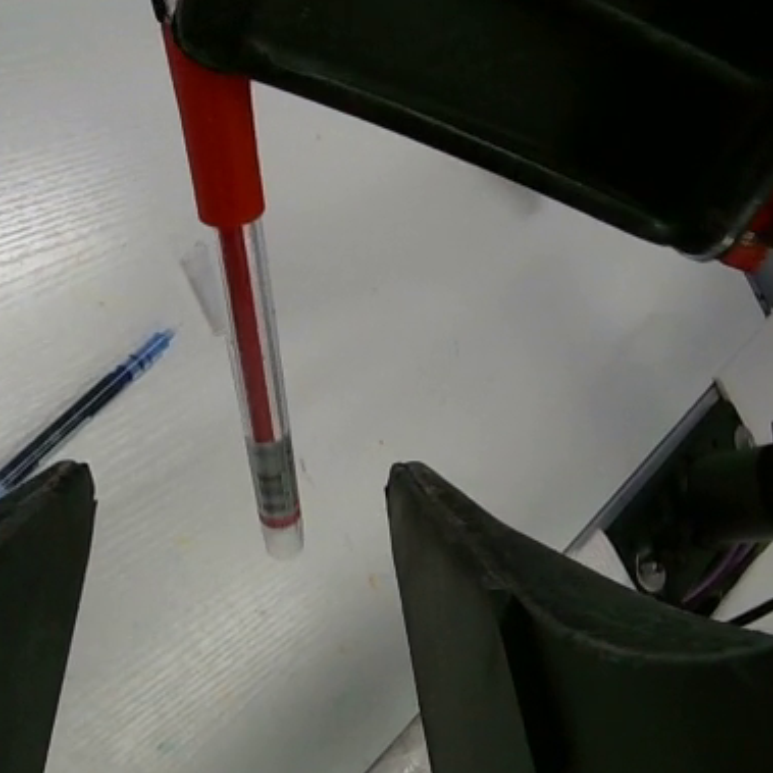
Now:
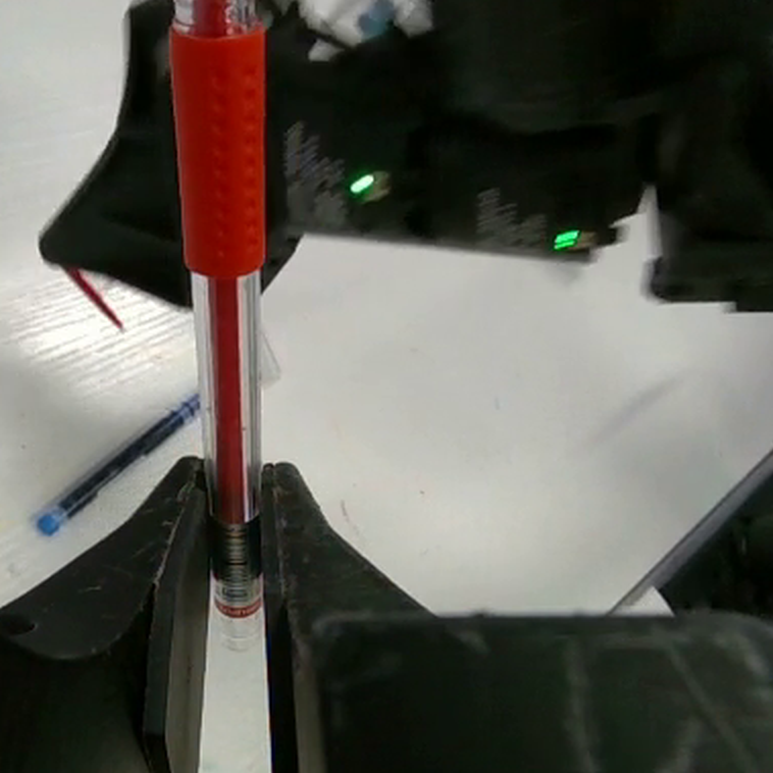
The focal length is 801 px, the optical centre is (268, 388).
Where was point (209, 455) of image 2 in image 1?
moved
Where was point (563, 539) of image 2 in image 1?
[518, 485]
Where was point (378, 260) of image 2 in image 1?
[337, 188]
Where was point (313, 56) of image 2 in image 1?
moved
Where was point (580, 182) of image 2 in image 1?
moved
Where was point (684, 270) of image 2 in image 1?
moved
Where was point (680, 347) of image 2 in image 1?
[631, 281]
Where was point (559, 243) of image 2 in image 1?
moved
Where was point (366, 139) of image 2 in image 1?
moved
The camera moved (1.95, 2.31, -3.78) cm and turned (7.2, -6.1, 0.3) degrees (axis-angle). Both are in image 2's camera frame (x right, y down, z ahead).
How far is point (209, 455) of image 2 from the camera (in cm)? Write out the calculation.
In image 1: it moved, so can't triangulate
Estimated depth ≈ 12.5 cm
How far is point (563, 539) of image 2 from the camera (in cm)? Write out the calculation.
In image 1: (518, 485)
Lens distortion: small
Without the rotation = (518, 485) rotated by (-7.2, 6.1, -0.3) degrees = (624, 594)
Disparity in x = 624 - 563 = 61 px
Pixels from centre = 624 - 268 = 356 px
Depth = (focal length * move right - pixels from centre * move ahead) / disparity = (801 * 1.95 - 356 * (-3.78)) / 61 = (1561.95 - (-1345.68)) / 61 = 2907.63 / 61 = 47.7 cm
